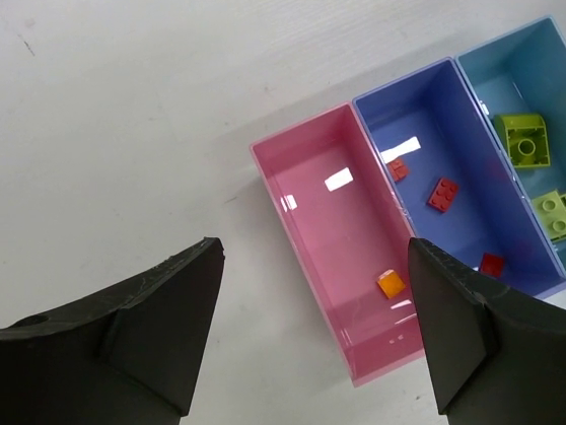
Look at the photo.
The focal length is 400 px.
**Someone facing the camera is told to glance toward the medium blue bin at <523, 71>. With 12 o'clock straight ahead, should they glance nearer 3 o'clock or 9 o'clock?**
9 o'clock.

**To centre the medium blue bin at <523, 71> by trimming the frame, which side should I trim, right or left?**
Left.

**Would someone who claims the orange brick at <391, 283> lies right of the image centre be mistaken?**
No.

**After a vertical flip (top swapped with bottom), which half of the image would the orange brick at <391, 283> be in, right or left?**
Right.

**Swinging the camera left or right: which one points it more away from the red lego at <444, 192>?**
Left.

